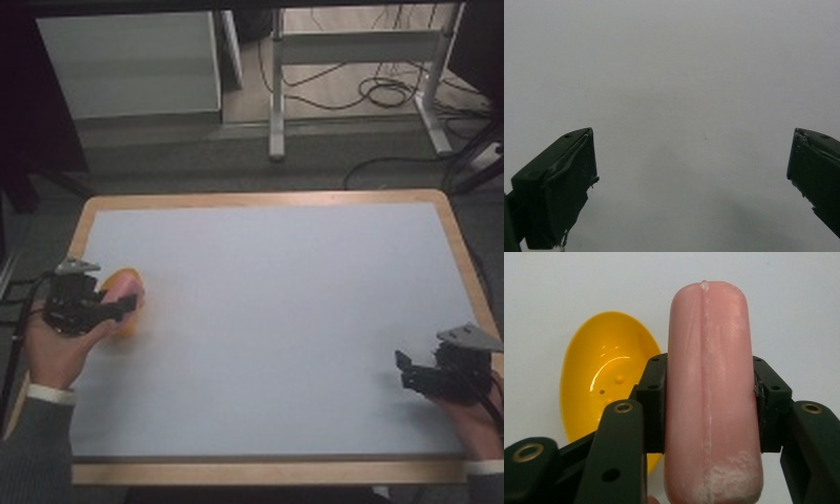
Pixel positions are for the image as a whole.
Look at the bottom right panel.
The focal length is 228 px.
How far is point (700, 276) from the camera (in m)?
0.289
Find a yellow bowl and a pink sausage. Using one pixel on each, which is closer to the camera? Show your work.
Yellow bowl: pixel (603, 373), depth ≈ 18.8 cm
Pink sausage: pixel (711, 394), depth ≈ 7.9 cm
Depths: 7.9 < 18.8
Answer: pink sausage
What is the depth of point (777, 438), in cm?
8.3
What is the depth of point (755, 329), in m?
0.263
